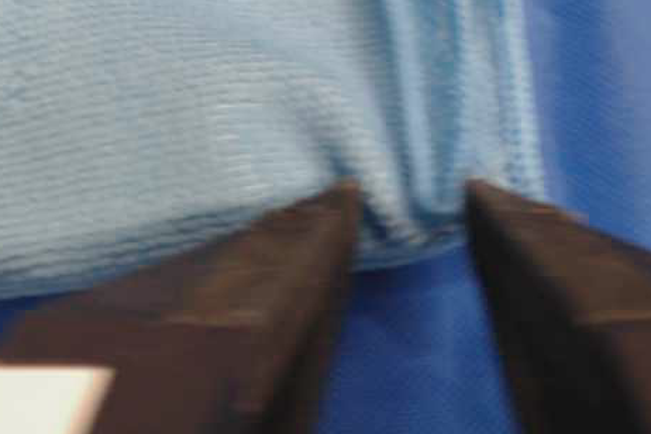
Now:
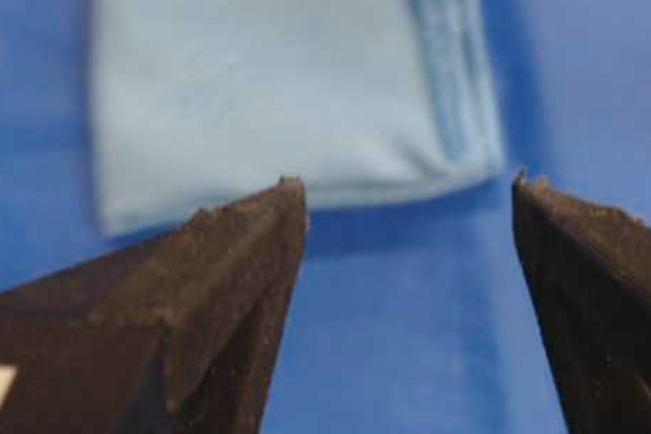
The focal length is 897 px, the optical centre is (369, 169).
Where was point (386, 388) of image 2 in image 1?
out of view
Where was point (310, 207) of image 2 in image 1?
hidden
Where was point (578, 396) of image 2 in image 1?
on the gripper
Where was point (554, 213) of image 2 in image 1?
on the gripper
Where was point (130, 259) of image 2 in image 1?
on the gripper
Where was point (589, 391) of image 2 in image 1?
on the gripper
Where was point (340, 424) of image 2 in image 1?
out of view
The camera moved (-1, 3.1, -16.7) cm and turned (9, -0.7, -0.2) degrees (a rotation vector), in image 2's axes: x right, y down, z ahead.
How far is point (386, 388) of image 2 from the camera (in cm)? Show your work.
In image 1: out of view, so can't triangulate
Estimated depth ~ 31.3 cm
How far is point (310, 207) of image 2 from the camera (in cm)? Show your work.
In image 1: hidden, so can't triangulate
Estimated depth ~ 32.4 cm
